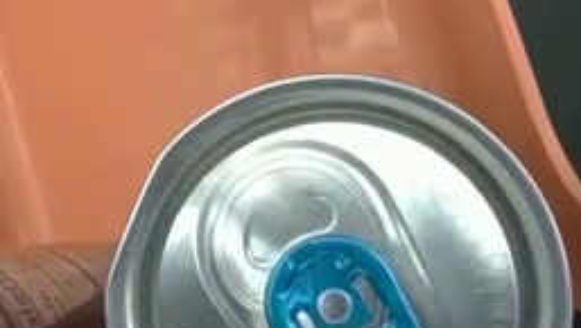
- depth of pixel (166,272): 0.085m
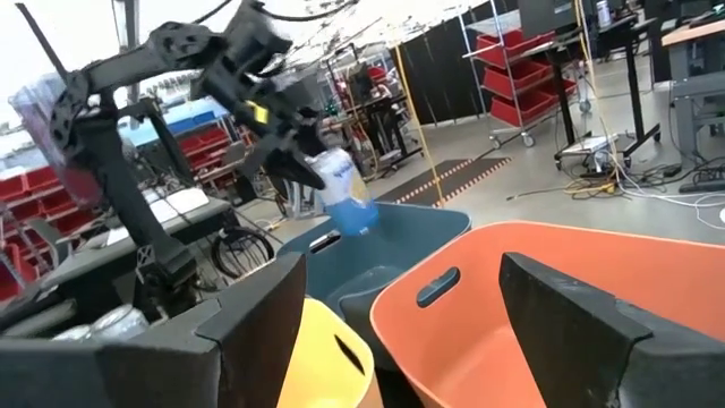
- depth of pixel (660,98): 3.653m
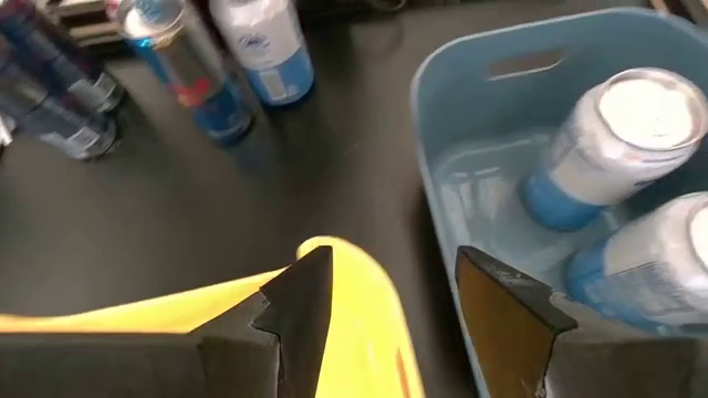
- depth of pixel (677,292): 0.180m
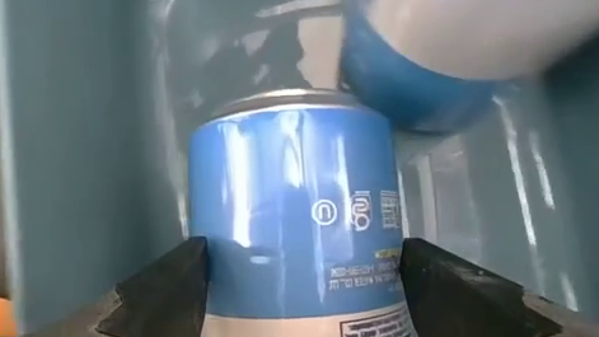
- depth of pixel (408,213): 0.163m
